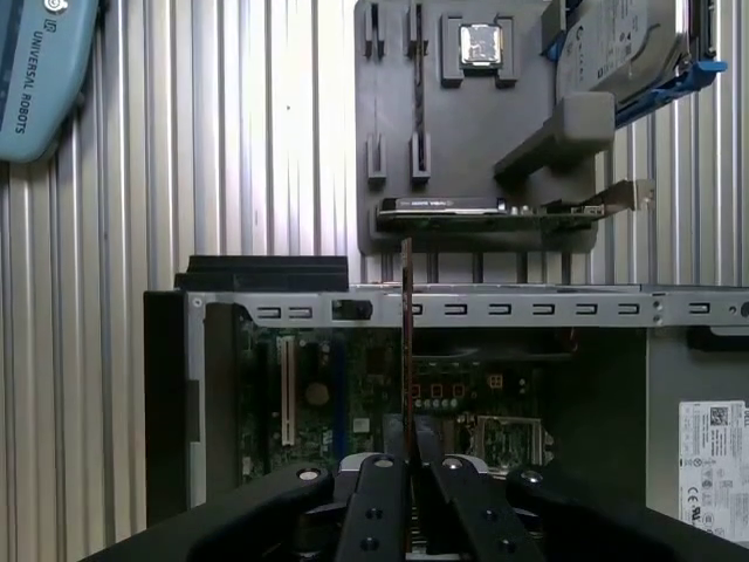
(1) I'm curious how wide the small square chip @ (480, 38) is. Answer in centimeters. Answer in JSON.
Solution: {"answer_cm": 3.5}
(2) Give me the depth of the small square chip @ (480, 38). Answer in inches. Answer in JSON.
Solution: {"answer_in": 14.9}
